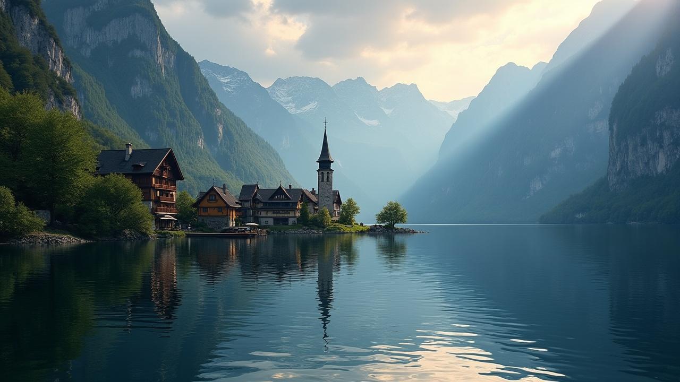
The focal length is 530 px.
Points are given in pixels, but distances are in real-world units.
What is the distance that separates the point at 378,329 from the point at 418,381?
7560 mm

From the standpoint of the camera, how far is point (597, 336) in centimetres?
2383

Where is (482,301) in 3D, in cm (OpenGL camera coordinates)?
(901, -699, -3331)

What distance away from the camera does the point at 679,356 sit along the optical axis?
20.5 meters

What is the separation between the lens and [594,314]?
28672mm

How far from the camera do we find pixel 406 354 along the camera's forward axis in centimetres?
2066

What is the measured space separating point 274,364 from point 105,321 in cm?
1080

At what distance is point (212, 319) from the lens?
86.3 feet

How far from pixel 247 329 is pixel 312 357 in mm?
5512

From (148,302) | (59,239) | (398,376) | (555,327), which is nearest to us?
(398,376)

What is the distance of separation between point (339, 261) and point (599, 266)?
2717 centimetres

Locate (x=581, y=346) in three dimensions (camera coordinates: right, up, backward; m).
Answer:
(10.06, -6.50, -21.98)

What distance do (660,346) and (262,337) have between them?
1673cm

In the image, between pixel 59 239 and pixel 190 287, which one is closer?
pixel 190 287

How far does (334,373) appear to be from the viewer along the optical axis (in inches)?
706

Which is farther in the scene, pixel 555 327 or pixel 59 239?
pixel 59 239

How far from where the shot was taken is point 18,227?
73.9 meters

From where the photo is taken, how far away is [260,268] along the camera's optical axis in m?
50.3

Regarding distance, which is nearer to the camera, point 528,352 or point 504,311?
point 528,352

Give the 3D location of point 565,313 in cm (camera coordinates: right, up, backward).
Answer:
(1247, -677, -2917)

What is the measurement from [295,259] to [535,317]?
3589cm

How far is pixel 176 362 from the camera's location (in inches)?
752

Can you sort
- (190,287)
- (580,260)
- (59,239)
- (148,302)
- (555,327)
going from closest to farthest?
(555,327) < (148,302) < (190,287) < (580,260) < (59,239)
